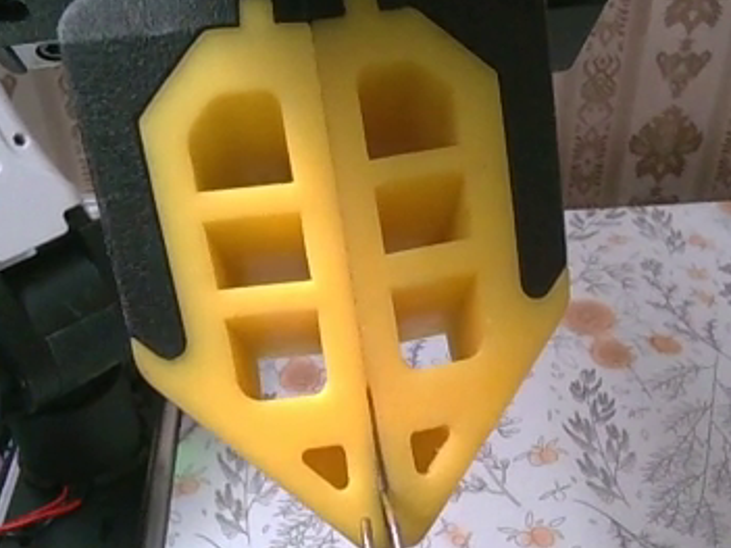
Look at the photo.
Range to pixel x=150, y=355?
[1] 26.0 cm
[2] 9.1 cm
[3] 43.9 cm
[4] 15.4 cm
2
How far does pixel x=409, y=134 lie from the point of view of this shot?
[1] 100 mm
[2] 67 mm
1
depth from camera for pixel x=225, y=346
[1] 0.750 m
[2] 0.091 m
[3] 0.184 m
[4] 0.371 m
2
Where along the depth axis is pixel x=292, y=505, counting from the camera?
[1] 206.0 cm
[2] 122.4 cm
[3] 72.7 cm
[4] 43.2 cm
4
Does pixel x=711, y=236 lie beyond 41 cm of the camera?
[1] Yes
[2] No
1
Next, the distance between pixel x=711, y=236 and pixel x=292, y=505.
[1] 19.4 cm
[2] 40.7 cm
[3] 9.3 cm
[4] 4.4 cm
2
